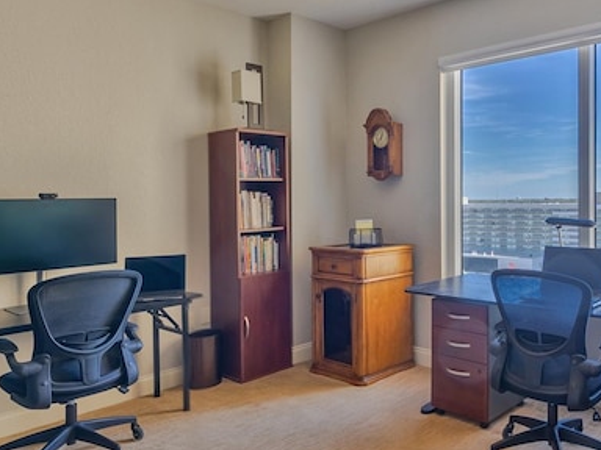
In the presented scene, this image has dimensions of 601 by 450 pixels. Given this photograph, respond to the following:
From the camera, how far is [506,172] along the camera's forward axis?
12.2 ft

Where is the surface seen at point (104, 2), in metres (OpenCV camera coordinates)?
(-1.24, -1.42, 3.46)

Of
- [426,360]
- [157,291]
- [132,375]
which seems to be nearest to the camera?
[132,375]

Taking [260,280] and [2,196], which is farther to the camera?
[260,280]

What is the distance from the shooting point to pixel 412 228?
4140 millimetres

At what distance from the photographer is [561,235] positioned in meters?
3.41

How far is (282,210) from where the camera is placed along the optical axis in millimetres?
4121

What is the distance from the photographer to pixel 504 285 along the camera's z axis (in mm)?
2439

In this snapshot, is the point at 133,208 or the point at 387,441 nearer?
the point at 387,441

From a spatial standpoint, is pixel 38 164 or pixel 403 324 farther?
pixel 403 324

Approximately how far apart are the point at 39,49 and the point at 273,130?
5.51 feet

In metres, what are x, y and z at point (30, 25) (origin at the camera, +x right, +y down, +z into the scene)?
(-1.55, -1.16, 3.19)

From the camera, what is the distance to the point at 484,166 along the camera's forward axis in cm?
384

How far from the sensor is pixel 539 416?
308 centimetres

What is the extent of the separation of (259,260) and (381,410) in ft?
4.54

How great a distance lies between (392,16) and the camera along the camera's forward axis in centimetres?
418

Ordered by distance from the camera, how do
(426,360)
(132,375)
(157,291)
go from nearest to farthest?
1. (132,375)
2. (157,291)
3. (426,360)

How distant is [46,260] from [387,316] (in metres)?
2.23

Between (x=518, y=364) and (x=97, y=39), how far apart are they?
3096mm

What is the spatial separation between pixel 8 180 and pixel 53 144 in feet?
1.06

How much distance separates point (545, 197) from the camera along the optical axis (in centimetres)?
349

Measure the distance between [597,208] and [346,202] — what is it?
2024 mm

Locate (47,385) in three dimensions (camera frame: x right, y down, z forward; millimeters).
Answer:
(-1113, 709, 2514)
